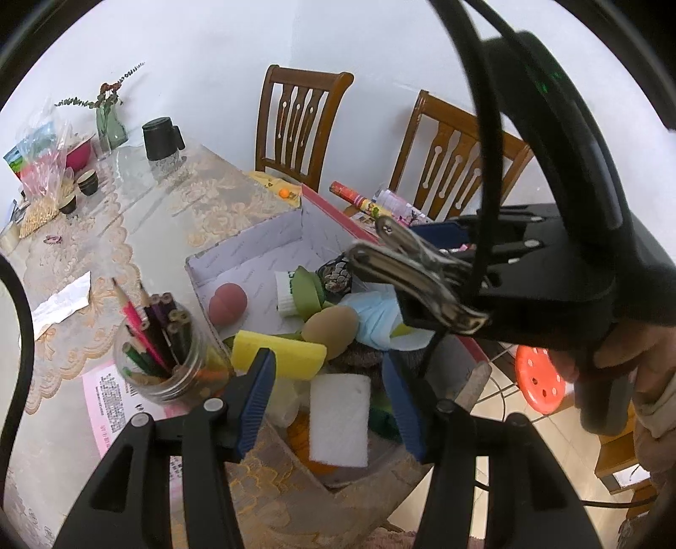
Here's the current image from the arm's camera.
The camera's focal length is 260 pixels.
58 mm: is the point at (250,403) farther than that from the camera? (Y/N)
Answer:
Y
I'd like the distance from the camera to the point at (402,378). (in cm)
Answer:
9.5
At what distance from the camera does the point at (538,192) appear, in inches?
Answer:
22.9
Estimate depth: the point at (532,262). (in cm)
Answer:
6.7
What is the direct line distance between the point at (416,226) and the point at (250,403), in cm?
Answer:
15.1
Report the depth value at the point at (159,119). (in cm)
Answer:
46.8
